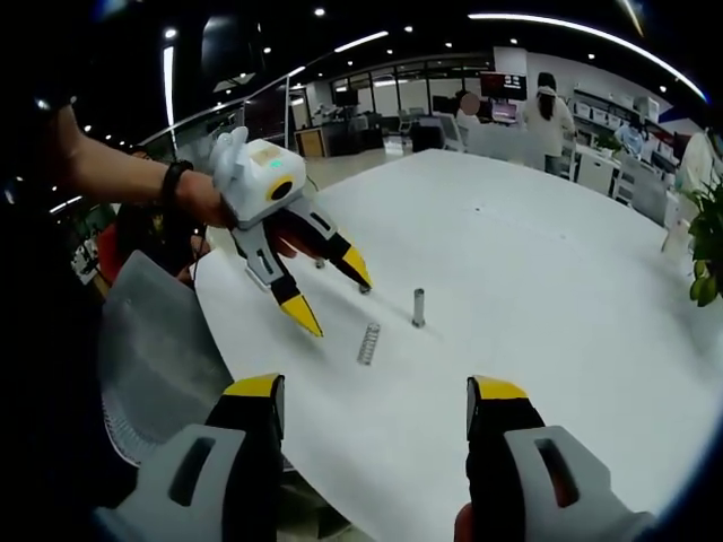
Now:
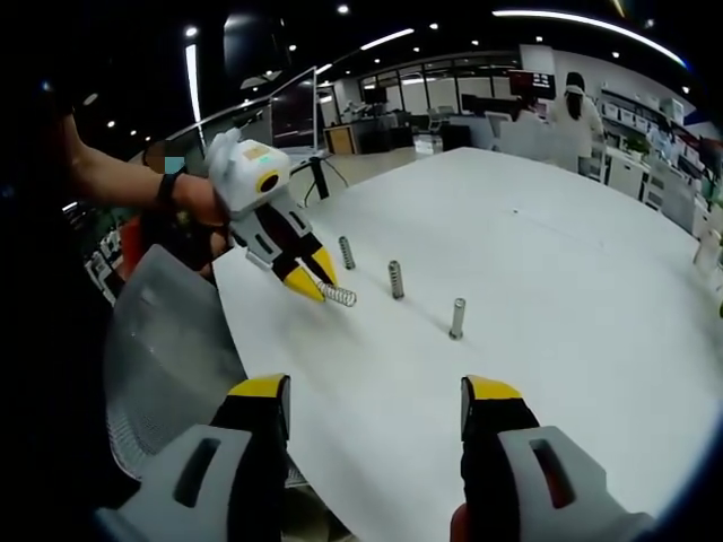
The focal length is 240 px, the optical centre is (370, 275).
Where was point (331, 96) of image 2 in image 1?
[303, 99]
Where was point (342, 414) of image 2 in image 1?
[320, 401]
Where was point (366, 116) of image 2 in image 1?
[337, 119]
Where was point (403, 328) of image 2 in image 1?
[372, 320]
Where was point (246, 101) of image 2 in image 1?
[219, 104]
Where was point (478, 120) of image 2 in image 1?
[448, 121]
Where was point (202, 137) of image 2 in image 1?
[175, 141]
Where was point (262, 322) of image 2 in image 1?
[241, 322]
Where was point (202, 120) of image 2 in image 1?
[175, 124]
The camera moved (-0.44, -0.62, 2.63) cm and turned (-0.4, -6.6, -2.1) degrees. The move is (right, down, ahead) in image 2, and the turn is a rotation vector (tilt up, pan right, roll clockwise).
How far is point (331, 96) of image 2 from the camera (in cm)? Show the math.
Match in image 1: (303, 99)
Lens distortion: too large to triangulate
Estimated depth ≈ 472.6 cm
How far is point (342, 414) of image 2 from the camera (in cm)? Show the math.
Match in image 1: (320, 401)
Lens distortion: too large to triangulate
Estimated depth ≈ 21.4 cm
